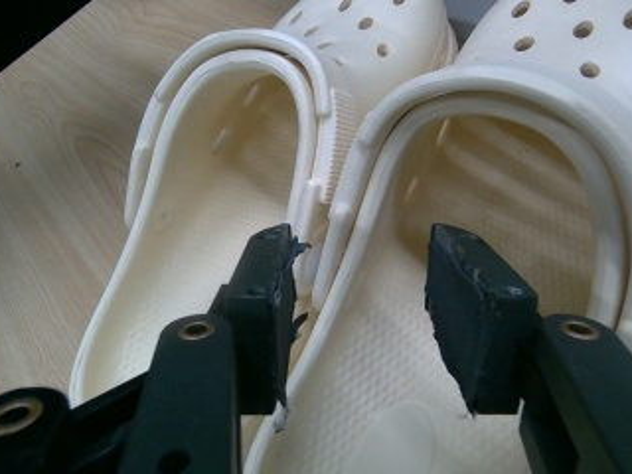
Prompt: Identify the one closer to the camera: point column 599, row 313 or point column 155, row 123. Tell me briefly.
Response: Closer: point column 599, row 313

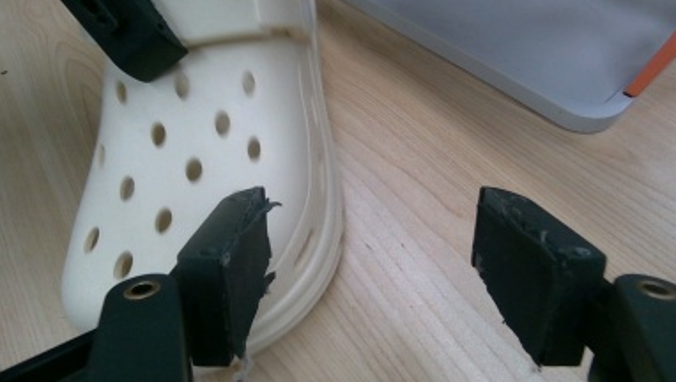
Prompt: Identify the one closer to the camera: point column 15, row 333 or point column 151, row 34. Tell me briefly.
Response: Closer: point column 151, row 34

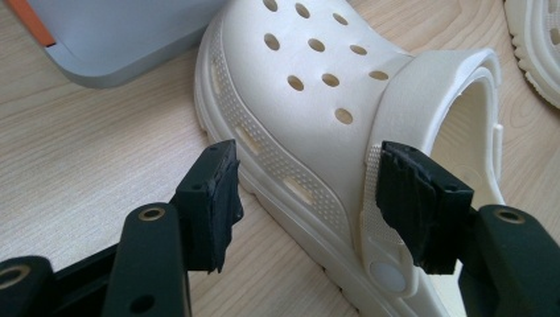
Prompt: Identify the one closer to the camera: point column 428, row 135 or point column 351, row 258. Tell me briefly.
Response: Closer: point column 428, row 135

